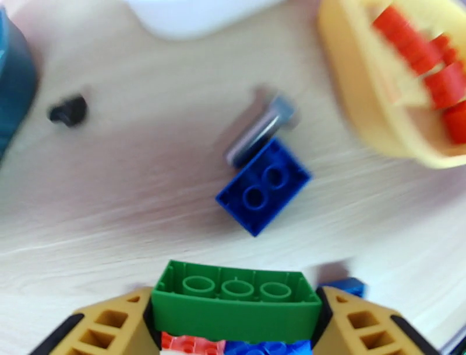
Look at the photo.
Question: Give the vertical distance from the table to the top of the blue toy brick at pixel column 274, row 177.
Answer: Measured up from the table, the highest point of the blue toy brick at pixel column 274, row 177 is at 2.1 centimeters.

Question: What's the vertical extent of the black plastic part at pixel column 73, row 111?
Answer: The black plastic part at pixel column 73, row 111 rises 2.0 centimeters from the table.

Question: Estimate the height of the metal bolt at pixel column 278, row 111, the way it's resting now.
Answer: As it sits, the metal bolt at pixel column 278, row 111 is 2.3 centimeters tall.

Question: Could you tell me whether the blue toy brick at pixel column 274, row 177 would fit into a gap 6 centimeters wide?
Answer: yes

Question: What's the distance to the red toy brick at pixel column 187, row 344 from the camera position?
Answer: From where the picture was taken, the red toy brick at pixel column 187, row 344 is about 13.6 centimeters away.

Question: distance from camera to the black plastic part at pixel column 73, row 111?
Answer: The black plastic part at pixel column 73, row 111 appears at a camera distance of 13.4 centimeters.

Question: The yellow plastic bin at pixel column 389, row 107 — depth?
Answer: From the lens, the yellow plastic bin at pixel column 389, row 107 is about 9.3 centimeters away.

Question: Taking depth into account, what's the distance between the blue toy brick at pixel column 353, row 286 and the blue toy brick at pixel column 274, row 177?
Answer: Taking depth into account, the blue toy brick at pixel column 353, row 286 and the blue toy brick at pixel column 274, row 177 are 9.4 centimeters apart.

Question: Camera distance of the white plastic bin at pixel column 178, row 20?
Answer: The camera sees the white plastic bin at pixel column 178, row 20 at a depth of 12.3 centimeters.

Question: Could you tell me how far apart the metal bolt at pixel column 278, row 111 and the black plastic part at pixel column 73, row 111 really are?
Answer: A straight line from the metal bolt at pixel column 278, row 111 to the black plastic part at pixel column 73, row 111 would be 13.6 centimeters long.

